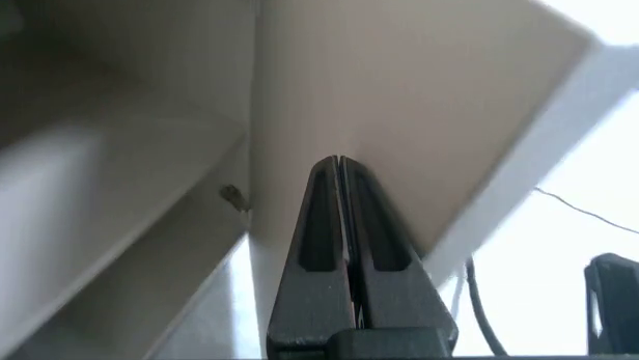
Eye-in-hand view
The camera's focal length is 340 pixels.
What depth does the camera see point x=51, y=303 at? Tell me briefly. Point x=51, y=303 appears at a camera distance of 318 mm.
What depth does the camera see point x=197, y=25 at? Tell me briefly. Point x=197, y=25 appears at a camera distance of 417 mm.
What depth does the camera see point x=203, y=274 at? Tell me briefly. Point x=203, y=274 appears at a camera distance of 639 mm.
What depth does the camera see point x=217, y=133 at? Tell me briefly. Point x=217, y=133 appears at a camera distance of 503 mm.
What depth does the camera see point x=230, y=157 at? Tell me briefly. Point x=230, y=157 appears at a camera distance of 531 mm.
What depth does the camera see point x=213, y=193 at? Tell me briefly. Point x=213, y=193 appears at a camera distance of 636 mm.
